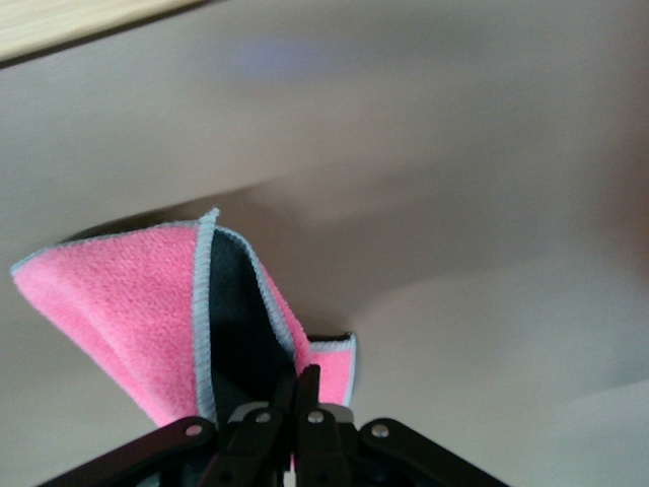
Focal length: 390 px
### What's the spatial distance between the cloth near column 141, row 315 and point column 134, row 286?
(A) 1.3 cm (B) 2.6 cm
A

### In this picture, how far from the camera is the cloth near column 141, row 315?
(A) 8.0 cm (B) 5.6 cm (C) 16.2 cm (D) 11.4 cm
C

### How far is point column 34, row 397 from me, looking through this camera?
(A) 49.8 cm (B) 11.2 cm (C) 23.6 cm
C

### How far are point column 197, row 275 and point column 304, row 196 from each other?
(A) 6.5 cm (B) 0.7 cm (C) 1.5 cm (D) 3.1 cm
A

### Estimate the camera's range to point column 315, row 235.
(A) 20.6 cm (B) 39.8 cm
A

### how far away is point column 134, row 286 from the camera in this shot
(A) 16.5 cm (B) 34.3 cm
A

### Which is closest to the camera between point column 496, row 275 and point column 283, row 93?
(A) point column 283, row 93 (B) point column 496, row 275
A

